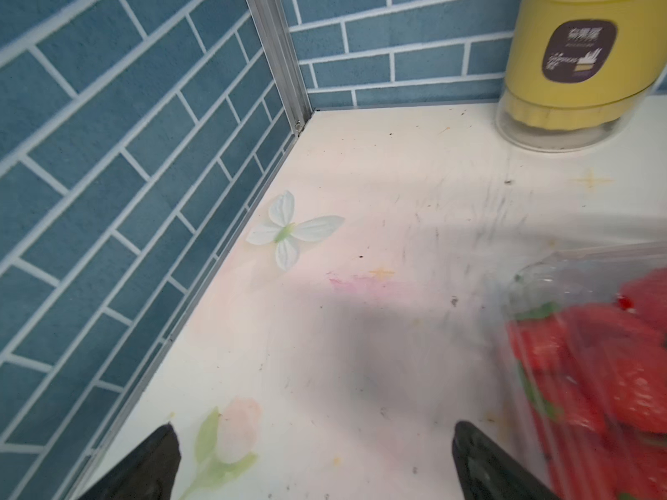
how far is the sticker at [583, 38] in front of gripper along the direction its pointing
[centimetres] 18.8 centimetres forward.
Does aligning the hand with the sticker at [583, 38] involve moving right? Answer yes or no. Yes.
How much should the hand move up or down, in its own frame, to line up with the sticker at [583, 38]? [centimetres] 13.5 centimetres up.
